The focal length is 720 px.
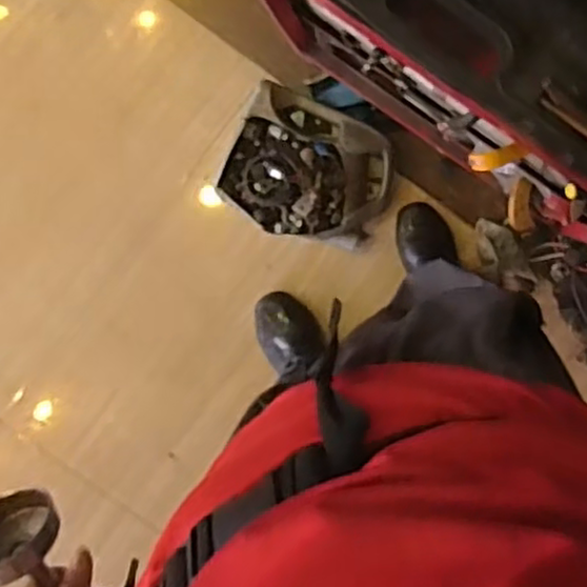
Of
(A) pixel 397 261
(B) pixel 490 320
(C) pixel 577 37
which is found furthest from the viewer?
(A) pixel 397 261

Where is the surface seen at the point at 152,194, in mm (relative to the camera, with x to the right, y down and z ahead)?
(-269, -204, 1488)

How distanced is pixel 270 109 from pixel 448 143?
332 millimetres

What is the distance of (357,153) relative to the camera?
132.2 cm

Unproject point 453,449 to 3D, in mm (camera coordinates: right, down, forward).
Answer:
(87, 81, 399)

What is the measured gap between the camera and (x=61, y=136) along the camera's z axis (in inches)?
59.33

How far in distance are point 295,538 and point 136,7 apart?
1.288 m

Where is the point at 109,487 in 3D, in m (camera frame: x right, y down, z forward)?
(-0.324, 0.343, 1.562)

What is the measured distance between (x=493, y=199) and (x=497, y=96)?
0.855 meters

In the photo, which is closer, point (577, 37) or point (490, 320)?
point (577, 37)

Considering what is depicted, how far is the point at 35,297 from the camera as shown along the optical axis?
1.567 m

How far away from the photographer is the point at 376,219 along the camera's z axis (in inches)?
54.31

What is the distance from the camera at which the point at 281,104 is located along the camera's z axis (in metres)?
1.327

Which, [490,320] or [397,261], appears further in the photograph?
[397,261]

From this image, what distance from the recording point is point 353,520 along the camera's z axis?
0.370 meters

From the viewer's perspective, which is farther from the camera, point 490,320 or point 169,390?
point 169,390

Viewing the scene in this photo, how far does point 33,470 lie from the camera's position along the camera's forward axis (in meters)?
1.591

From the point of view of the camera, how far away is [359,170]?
1.362 metres

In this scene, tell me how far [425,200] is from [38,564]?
921 mm

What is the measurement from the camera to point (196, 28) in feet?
4.620

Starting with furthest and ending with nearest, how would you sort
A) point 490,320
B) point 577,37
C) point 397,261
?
point 397,261 > point 490,320 > point 577,37

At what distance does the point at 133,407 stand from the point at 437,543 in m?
1.256

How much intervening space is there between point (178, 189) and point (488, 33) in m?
1.003
